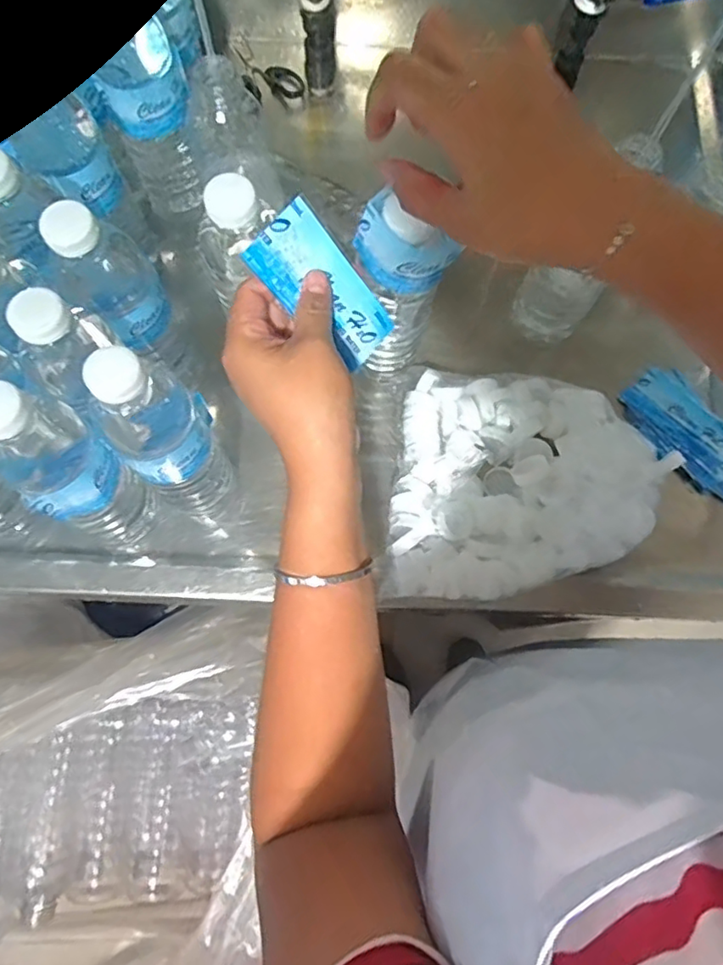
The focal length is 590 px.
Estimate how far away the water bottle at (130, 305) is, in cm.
43.2
